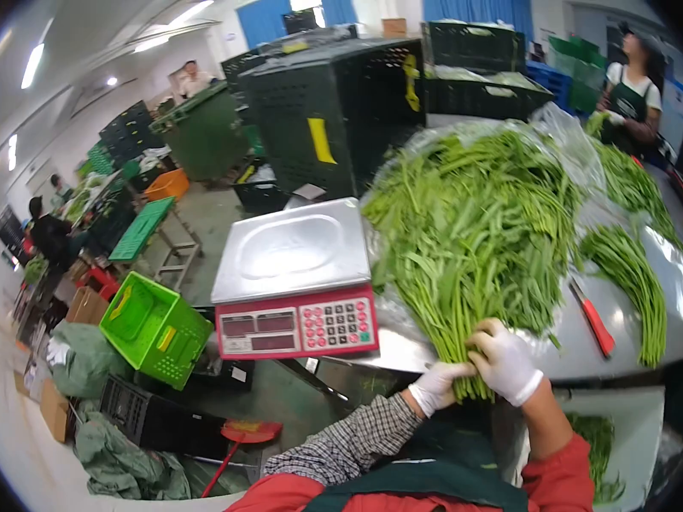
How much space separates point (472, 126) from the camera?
64.9 centimetres

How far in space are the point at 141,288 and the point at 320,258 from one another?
4.663 feet

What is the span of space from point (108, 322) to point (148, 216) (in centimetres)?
78.7

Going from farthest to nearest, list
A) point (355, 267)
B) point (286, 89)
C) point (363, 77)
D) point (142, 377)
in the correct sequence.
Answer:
point (142, 377) > point (363, 77) > point (286, 89) > point (355, 267)

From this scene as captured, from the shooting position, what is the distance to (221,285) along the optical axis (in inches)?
17.89

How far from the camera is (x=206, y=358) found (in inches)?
50.08

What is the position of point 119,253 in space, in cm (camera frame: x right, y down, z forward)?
(-153.7, -2.2, 132.6)

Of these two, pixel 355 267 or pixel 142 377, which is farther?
pixel 142 377

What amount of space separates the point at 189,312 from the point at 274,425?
68.4 centimetres

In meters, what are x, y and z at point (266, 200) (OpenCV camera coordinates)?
(-0.549, -0.409, 1.843)

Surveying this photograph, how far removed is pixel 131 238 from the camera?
1.367 metres

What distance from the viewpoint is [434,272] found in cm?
41.1

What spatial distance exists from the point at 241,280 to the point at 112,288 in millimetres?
2692

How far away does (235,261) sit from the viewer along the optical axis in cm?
48.5

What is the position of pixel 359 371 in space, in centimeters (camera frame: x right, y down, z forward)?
(9.1, 58.8, 124.1)

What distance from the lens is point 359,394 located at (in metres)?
1.083

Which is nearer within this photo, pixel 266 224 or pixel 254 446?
pixel 266 224

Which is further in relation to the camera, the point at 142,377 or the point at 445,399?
the point at 142,377

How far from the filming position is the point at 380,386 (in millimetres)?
1124

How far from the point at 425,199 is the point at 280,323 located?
441 mm

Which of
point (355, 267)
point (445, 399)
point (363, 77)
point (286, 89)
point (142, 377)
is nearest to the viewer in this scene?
point (445, 399)

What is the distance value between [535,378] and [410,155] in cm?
64.4

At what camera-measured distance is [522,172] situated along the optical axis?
524mm
